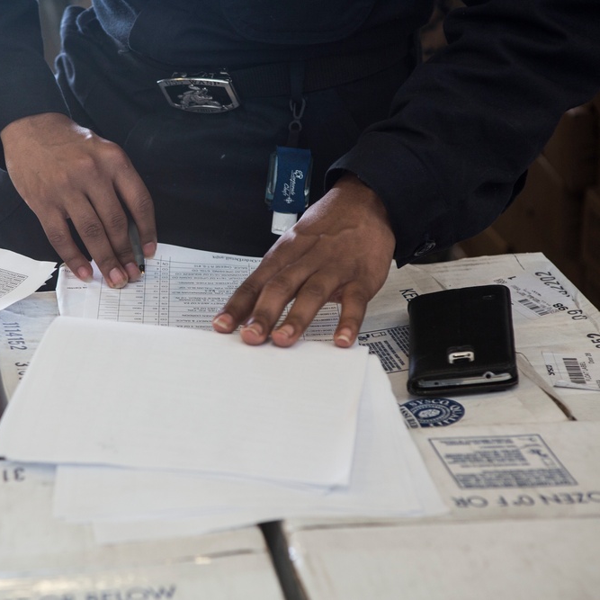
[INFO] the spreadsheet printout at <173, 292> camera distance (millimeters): 926
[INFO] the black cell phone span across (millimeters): 90
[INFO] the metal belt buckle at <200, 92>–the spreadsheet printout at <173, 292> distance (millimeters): 200
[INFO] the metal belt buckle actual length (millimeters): 68
